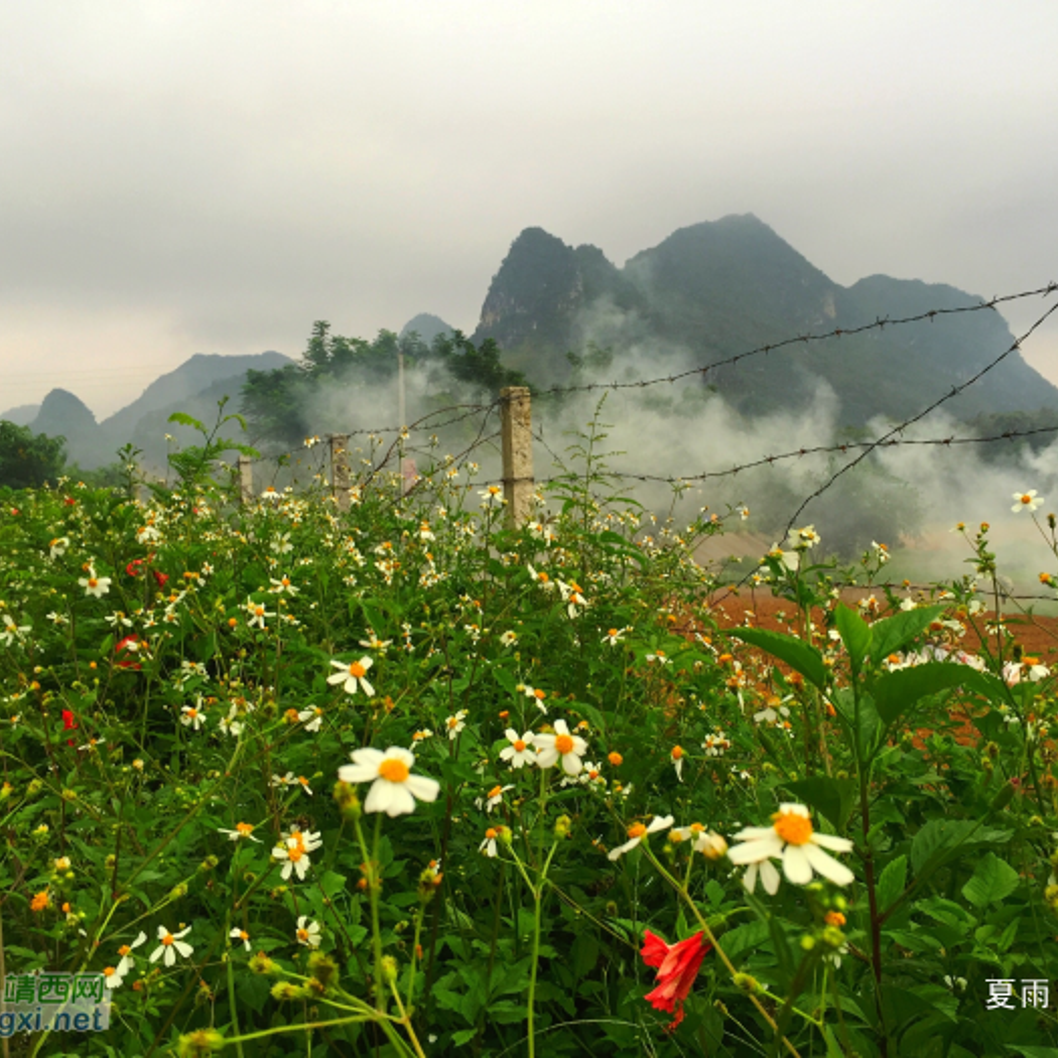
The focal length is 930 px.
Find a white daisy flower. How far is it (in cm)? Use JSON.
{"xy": [788, 851], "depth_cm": 24.9}
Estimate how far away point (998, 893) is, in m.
0.311
